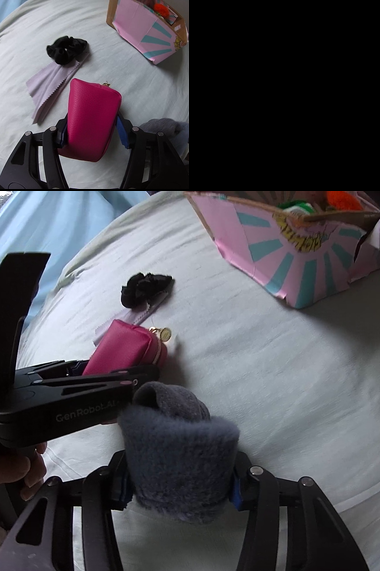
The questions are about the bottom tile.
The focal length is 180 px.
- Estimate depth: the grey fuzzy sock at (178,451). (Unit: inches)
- ~2.8 in
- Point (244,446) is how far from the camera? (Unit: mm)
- ~140 mm
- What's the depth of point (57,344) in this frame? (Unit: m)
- ~0.342 m
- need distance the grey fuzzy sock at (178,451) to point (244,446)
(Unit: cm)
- ~9.1 cm
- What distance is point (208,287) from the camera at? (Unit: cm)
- ~20.2 cm
